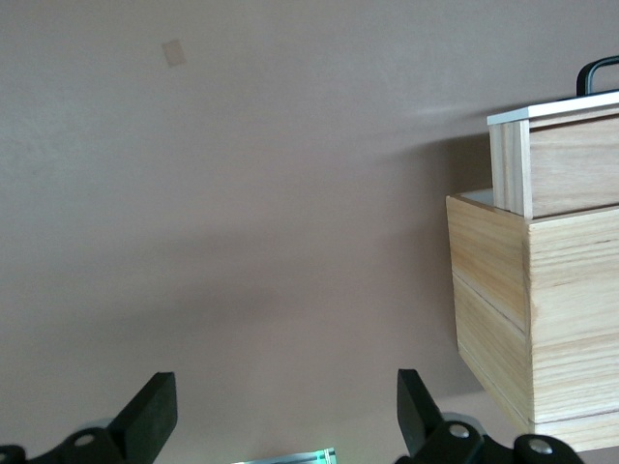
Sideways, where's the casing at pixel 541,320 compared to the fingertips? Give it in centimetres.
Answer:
22.3 cm right
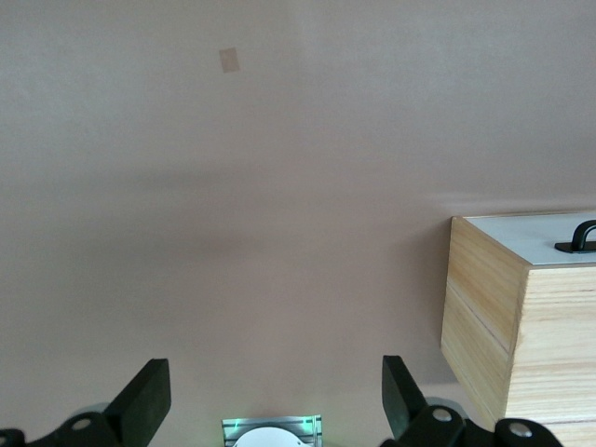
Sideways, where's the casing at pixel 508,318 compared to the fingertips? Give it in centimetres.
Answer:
25.2 cm right
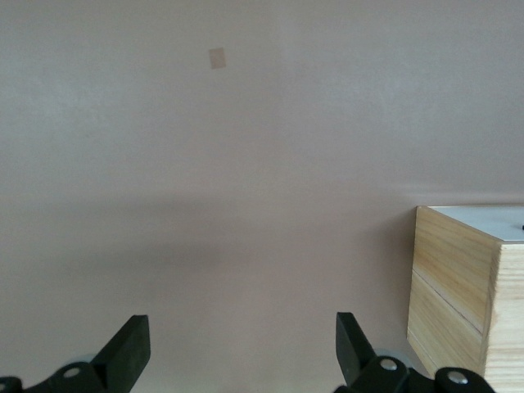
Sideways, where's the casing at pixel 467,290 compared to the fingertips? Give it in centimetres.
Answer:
26.3 cm right
